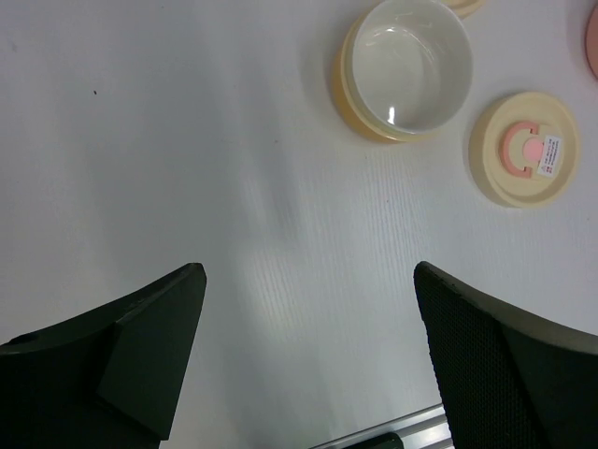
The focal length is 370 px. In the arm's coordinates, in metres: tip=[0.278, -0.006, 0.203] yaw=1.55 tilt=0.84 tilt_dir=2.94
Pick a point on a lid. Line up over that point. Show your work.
Lid: pixel (524, 142)
Spot straight below the gripper: (268, 237)
Offset right in the image: about 0.252 m
Offset up in the image: about 0.091 m
Image right, in the arm's axes = (cos(yaw), sin(yaw)) = (cos(1.55), sin(1.55)) = (0.021, 1.000)
Image up, in the arm's axes = (-sin(yaw), cos(yaw)) = (-1.000, 0.021)
Move = offset right * image right + offset up * image up = 0.252 * (0.021, 1.000) + 0.091 * (-1.000, 0.021) = (-0.086, 0.254) m
Target = tip + move = (0.278, -0.006) + (-0.086, 0.254) = (0.192, 0.248) m
Length of the move = sqrt((-0.086)^2 + 0.254^2) = 0.268 m
Lined up to begin with (within 0.02 m)? 0.268 >= 0.02, so no
